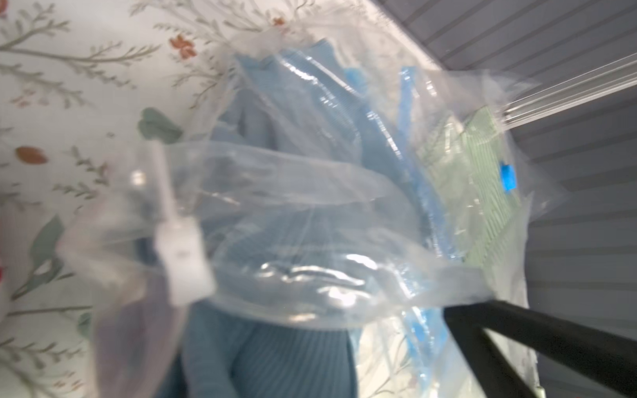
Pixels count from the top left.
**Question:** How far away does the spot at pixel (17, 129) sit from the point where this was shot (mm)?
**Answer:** That's 105 millimetres.

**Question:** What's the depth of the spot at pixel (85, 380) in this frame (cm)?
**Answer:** About 10.3 centimetres from the camera.

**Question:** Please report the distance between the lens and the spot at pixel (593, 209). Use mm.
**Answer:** Its depth is about 506 millimetres.

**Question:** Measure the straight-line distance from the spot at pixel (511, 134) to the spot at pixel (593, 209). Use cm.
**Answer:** Straight line: 20.4 centimetres.

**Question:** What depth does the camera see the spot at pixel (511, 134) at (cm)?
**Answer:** It's roughly 62.5 centimetres from the lens.

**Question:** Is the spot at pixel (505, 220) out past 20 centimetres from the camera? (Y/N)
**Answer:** Y

